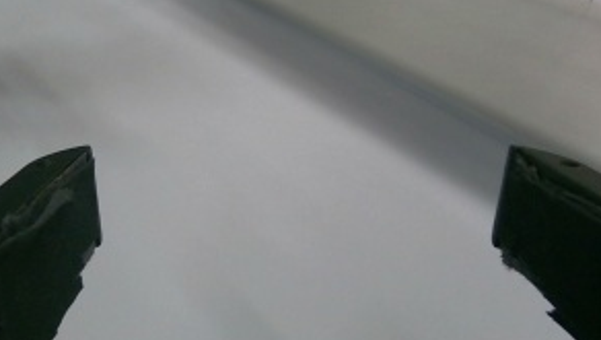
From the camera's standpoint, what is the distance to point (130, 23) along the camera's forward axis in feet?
1.148

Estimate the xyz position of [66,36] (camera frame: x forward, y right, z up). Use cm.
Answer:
(33.9, -18.9, 10.8)

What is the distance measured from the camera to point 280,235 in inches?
8.72

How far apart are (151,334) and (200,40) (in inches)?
8.72

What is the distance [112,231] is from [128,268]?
0.97 inches

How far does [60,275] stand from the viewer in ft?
0.236

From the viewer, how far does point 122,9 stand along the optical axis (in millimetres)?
365

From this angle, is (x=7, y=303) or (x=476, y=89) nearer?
(x=7, y=303)

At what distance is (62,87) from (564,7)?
0.356 metres

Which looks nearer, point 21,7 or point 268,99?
point 268,99

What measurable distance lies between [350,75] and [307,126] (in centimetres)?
5.7

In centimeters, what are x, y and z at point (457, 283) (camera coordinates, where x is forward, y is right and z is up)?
(20.6, 6.8, -4.9)

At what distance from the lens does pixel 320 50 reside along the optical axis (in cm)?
31.9

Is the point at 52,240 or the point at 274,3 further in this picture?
the point at 274,3

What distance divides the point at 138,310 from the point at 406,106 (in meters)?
0.189

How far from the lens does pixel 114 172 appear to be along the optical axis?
9.74 inches

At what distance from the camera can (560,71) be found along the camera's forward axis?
0.276 m

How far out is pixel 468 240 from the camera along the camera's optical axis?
220 mm

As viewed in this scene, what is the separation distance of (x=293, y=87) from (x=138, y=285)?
15.7cm

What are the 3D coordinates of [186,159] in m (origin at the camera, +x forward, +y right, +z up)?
(0.254, -0.066, 0.006)

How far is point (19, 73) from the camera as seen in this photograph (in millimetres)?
307

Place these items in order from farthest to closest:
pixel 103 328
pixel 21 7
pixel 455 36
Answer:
1. pixel 21 7
2. pixel 455 36
3. pixel 103 328

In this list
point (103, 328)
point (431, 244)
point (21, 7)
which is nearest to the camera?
point (103, 328)
